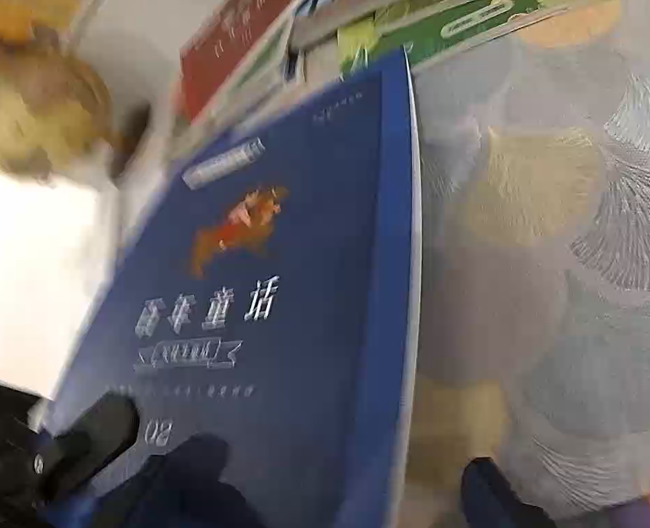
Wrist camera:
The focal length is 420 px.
> Any idea how far the spot at (213,86) is from the grey cloth at (643,248)?
12.3 inches
> How far from the camera would you say the grey cloth at (643,248) is?
4.0 inches
> Which is more close to camera, the spot at (164,391) or the spot at (56,461)?
the spot at (56,461)
> Range to the spot at (560,60)?
5.5 inches
> Which is the more distant of the spot at (213,86) and the spot at (453,32)?
the spot at (213,86)
